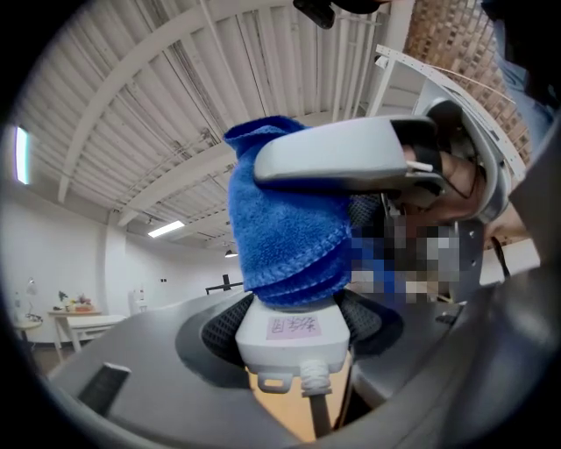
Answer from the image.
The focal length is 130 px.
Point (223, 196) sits 2.7 metres from the camera.
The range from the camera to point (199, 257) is 3.8 metres.
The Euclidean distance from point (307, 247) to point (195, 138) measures 2.1 metres.
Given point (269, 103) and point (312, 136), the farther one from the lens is point (269, 103).
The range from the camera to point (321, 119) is 1.5 metres.
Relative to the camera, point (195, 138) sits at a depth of 1.4 metres.
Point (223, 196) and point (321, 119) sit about 2.4 metres from each other.
